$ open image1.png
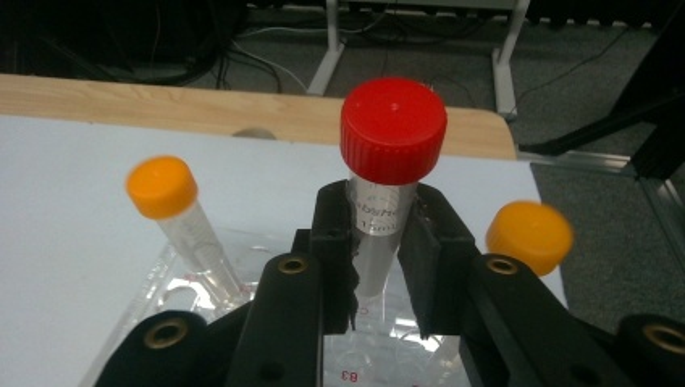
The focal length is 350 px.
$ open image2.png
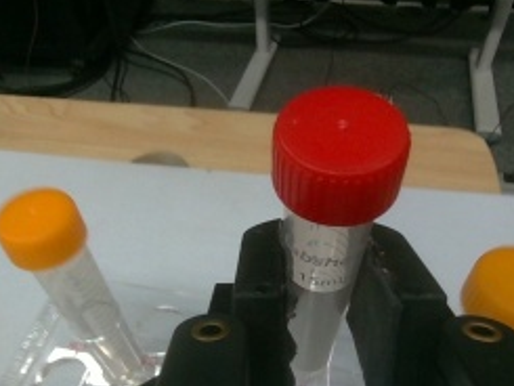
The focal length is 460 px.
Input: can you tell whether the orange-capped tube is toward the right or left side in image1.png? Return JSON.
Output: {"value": "left"}
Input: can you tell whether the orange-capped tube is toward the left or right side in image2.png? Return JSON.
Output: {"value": "left"}
